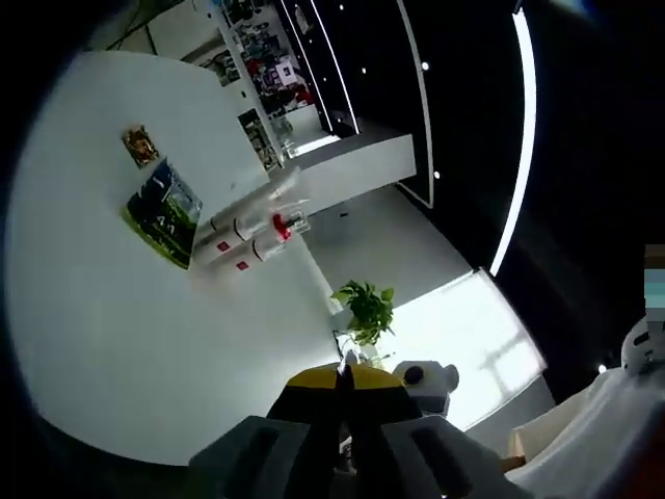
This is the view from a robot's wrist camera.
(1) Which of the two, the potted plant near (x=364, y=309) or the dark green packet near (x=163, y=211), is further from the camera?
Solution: the potted plant
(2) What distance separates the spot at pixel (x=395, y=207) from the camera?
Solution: 3.62 metres
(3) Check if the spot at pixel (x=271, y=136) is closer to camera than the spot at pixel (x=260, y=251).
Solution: no
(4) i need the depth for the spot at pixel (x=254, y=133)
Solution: 3.15 metres
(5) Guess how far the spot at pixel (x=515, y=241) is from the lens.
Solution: 2.04 metres
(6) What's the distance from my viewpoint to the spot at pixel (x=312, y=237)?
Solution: 3.59 metres
